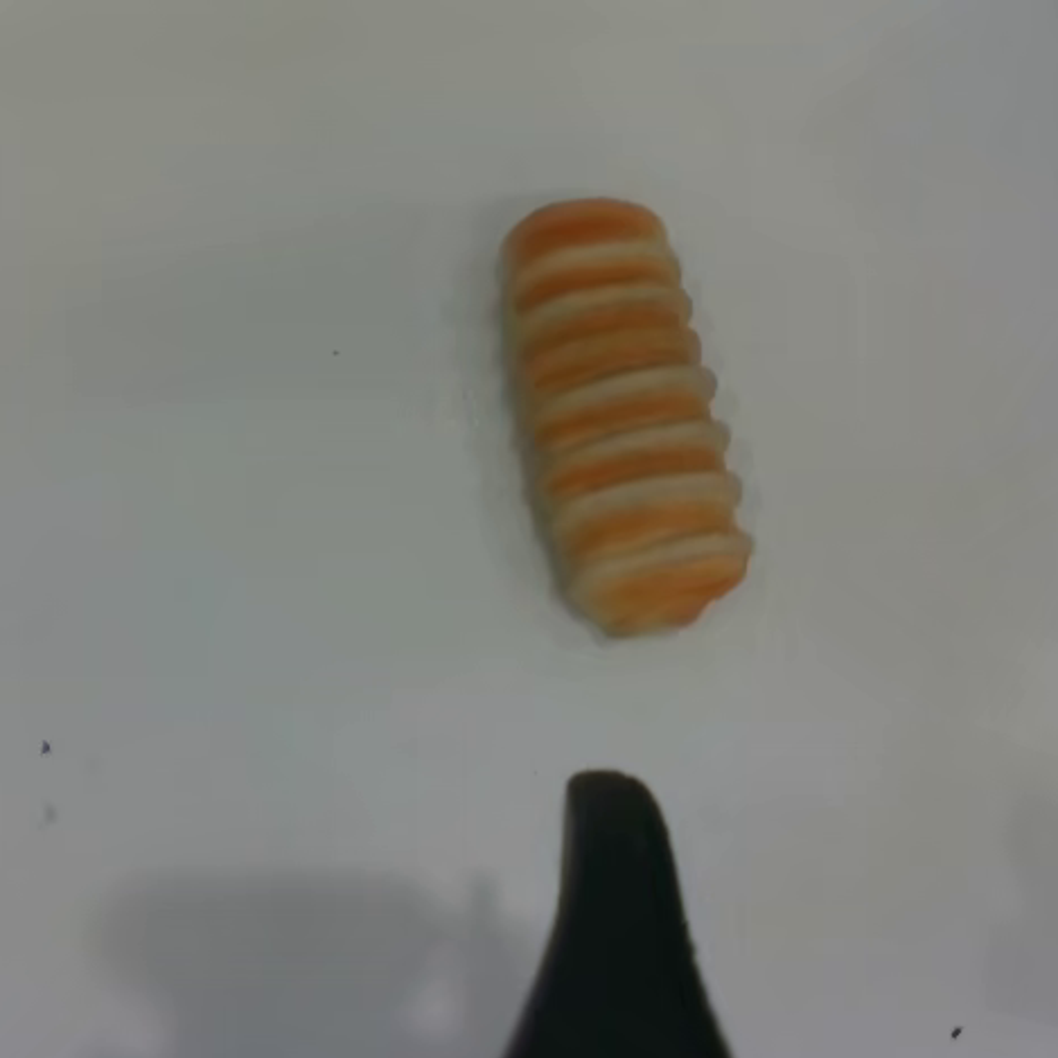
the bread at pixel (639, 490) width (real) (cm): 6.1
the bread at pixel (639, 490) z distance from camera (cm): 43.1
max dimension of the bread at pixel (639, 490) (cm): 14.6
